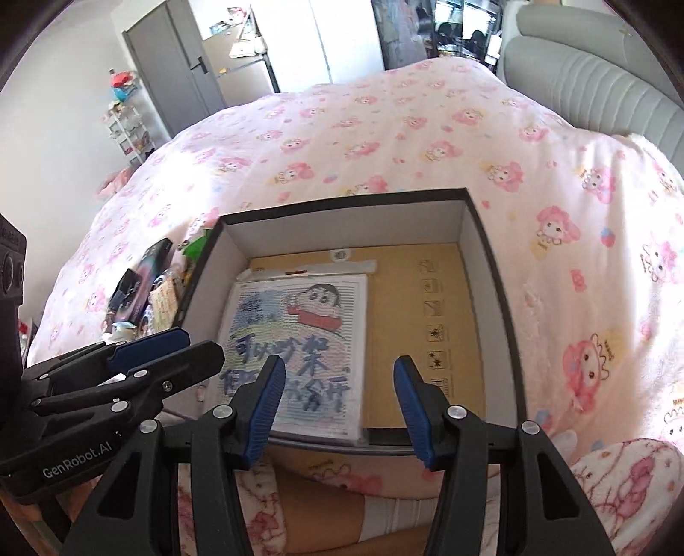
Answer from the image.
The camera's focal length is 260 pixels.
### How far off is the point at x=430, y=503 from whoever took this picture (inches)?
Roughly 6.8 in.

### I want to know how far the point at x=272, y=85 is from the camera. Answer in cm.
Roughly 146.8 cm.

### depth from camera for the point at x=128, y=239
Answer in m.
Roughly 0.537 m.

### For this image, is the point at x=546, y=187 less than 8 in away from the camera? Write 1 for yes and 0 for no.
0

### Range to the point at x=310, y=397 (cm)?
Roughly 22.3 cm.

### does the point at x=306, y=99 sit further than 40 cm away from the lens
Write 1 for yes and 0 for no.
1

